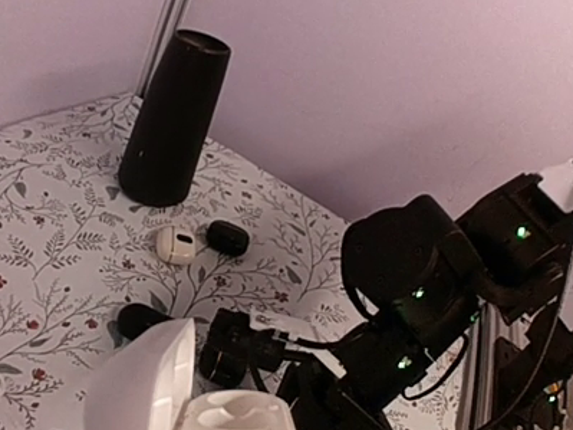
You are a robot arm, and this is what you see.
Question: How far back from the lens is the point at (x=105, y=94) in m?
Answer: Approximately 0.799 m.

Question: How far back from the lens is the point at (x=418, y=319) in m?
Answer: Approximately 0.284 m.

Question: How far back from the lens is the point at (x=534, y=140) in m?
Answer: Approximately 0.677 m.

Question: How far back from the lens is the point at (x=244, y=407) in m?
Answer: Approximately 0.087 m.

Question: How far back from the lens is the point at (x=49, y=381) in m?
Answer: Approximately 0.349 m.

Question: How far back from the lens is the point at (x=552, y=43) in m?
Answer: Approximately 0.618 m.

Question: Work out how far the point at (x=494, y=138) is from the camera's viewpoint. Give it in m.
Answer: 0.701 m, roughly.

Question: What is the true 3D distance from the point at (x=244, y=407) to the point at (x=552, y=43) in m?
Answer: Approximately 0.722 m.

